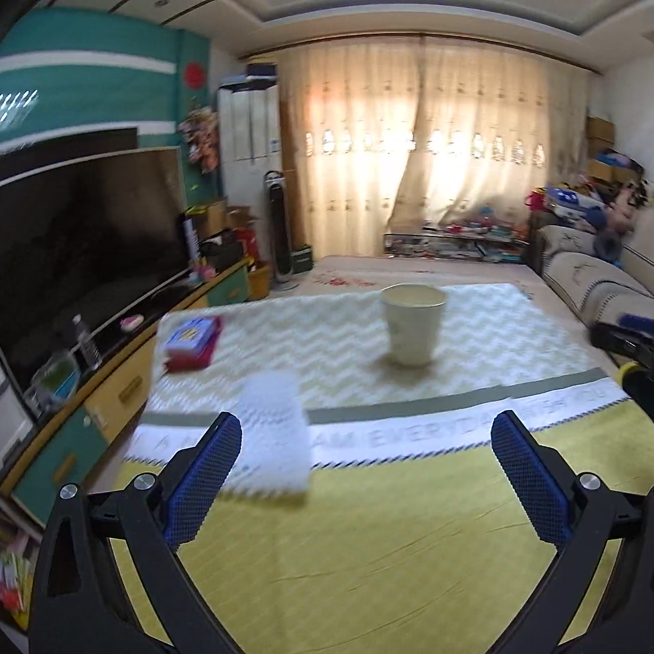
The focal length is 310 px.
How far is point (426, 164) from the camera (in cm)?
247.0
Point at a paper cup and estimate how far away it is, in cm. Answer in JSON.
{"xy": [413, 325], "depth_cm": 33.5}
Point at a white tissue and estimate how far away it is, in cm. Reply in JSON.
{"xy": [275, 438], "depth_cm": 25.2}
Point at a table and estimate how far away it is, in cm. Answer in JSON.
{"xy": [416, 528], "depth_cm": 19.1}
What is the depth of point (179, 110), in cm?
153.9
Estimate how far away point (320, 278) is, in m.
2.186
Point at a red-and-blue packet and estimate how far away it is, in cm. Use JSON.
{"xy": [193, 343], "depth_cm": 36.0}
